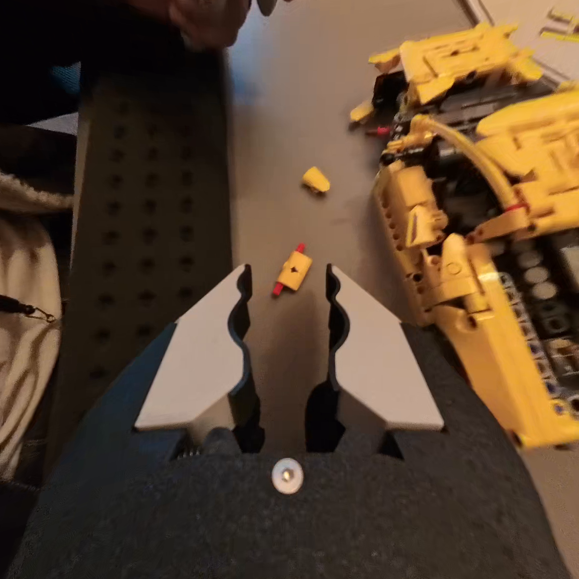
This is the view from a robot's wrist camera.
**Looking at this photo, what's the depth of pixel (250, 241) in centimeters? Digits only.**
18.9

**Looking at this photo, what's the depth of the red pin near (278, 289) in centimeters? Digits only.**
17.1

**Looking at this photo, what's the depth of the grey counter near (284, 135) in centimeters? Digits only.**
21.2

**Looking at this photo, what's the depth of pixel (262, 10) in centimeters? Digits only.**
15.9

